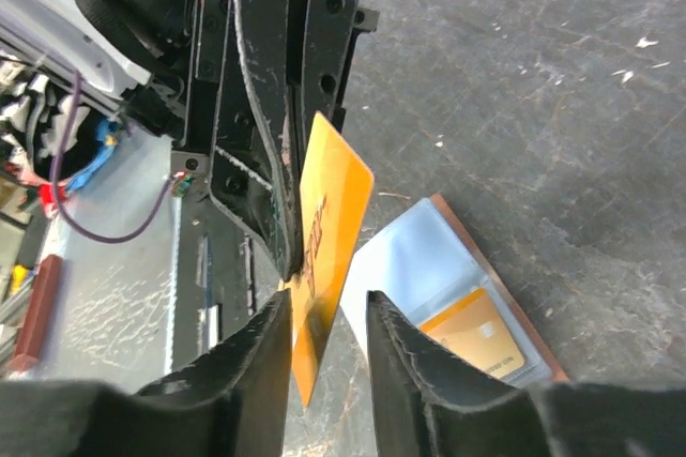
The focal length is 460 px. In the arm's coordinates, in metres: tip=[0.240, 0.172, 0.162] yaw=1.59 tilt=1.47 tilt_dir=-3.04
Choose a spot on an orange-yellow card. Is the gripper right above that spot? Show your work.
Orange-yellow card: at (337, 177)
Where the gripper would land: (328, 299)
Error right in the image ≈ 0.021 m
Error up in the image ≈ 0.023 m
Image right, in the arm's axes = (cos(yaw), sin(yaw)) = (cos(1.59), sin(1.59)) = (-0.019, 1.000)
Image up, in the arm's axes = (-sin(yaw), cos(yaw)) = (-1.000, -0.019)
Move = error right × image right + error up × image up = 0.021 × (-0.019, 1.000) + 0.023 × (-1.000, -0.019) = (-0.023, 0.021) m
Target = tip + move = (0.240, 0.172) + (-0.023, 0.021) = (0.217, 0.193) m
Length of the move = √((-0.023)² + 0.021²) = 0.031 m
Lined up (within 0.02 m)? 0.031 ≥ 0.02, so no
